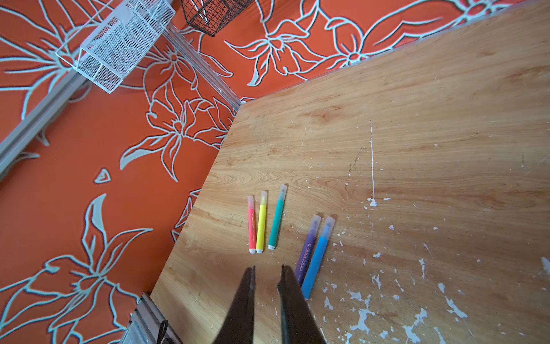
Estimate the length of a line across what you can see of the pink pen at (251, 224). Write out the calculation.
True size: about 13.4 cm
Opposite edges: (251, 195), (252, 253)
Size in the image = sqrt((252 - 251)^2 + (253 - 195)^2) = 58 px
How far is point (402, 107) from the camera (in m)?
0.373
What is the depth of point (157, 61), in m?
0.647
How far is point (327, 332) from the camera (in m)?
0.275
